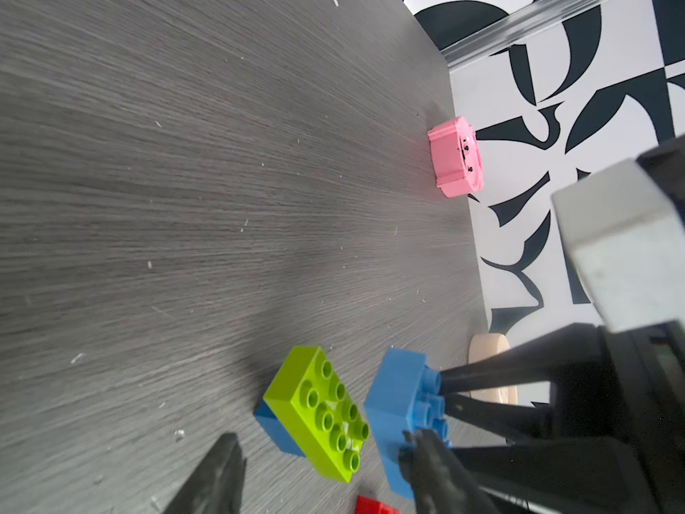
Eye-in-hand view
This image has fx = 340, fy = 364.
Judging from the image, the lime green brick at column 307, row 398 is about 6.3 cm long.
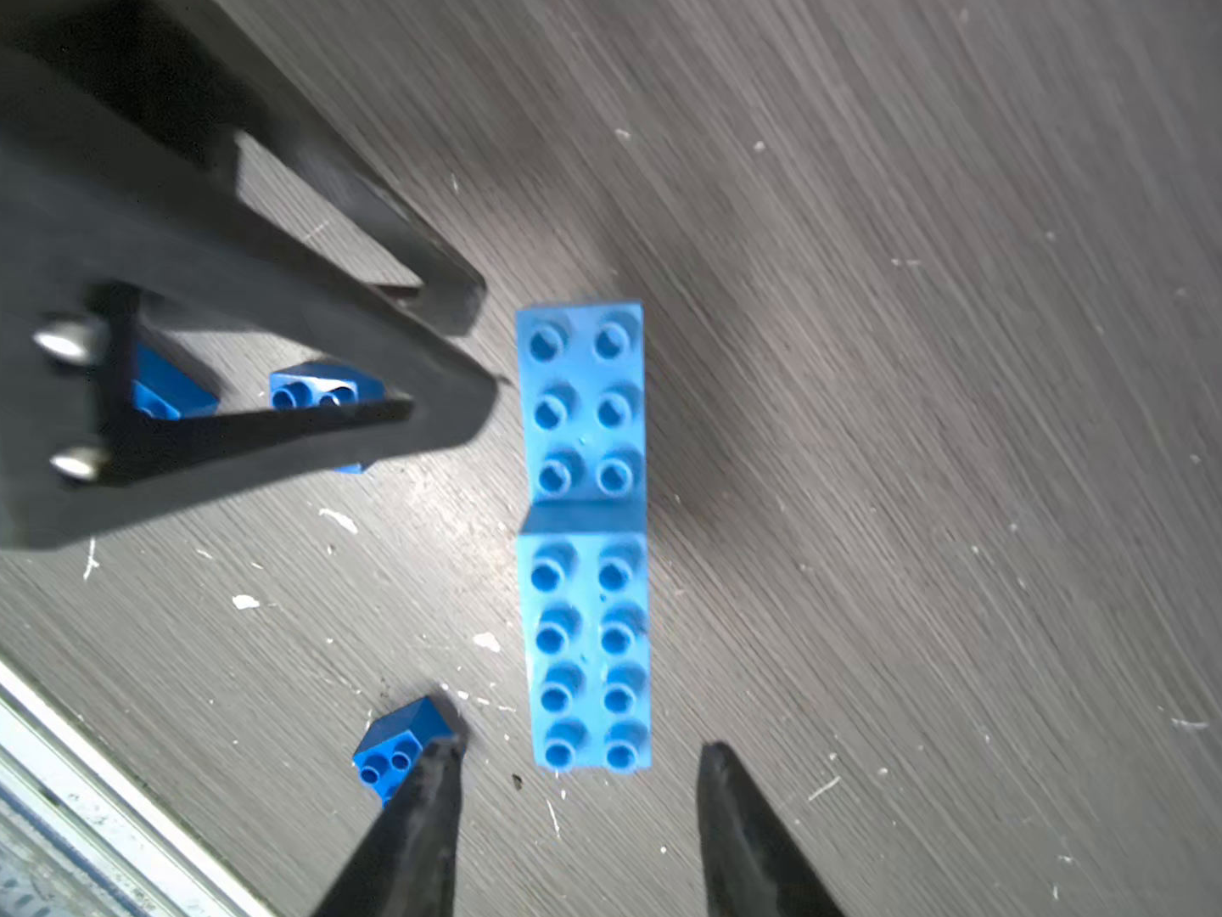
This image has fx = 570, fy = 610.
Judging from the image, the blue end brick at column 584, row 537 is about 10.6 cm long.
